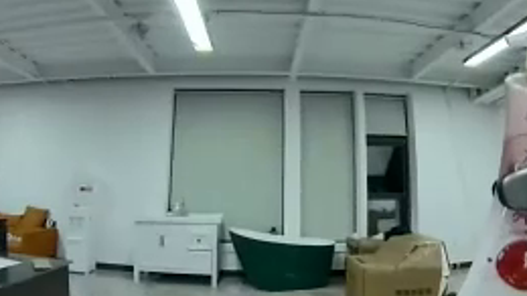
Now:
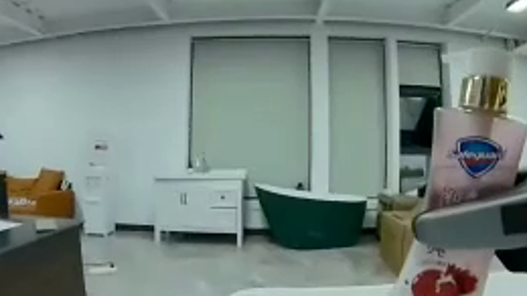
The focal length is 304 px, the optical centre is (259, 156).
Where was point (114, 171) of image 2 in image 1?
[97, 212]
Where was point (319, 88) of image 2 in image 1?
[292, 137]
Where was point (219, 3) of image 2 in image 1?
[200, 60]
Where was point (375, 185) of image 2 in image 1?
[344, 229]
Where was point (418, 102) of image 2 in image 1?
[386, 150]
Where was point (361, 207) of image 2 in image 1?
[330, 251]
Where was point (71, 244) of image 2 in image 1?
[62, 282]
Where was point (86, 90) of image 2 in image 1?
[73, 134]
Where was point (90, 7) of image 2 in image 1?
[81, 56]
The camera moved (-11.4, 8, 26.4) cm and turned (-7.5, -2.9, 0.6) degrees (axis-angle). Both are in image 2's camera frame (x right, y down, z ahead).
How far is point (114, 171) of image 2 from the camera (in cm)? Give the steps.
Match in image 1: (97, 212)
Lens distortion: too large to triangulate
Depth by eye: about 369.7 cm
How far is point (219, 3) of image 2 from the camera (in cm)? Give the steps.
Match in image 1: (200, 60)
Lens distortion: too large to triangulate
Depth by eye: about 346.3 cm
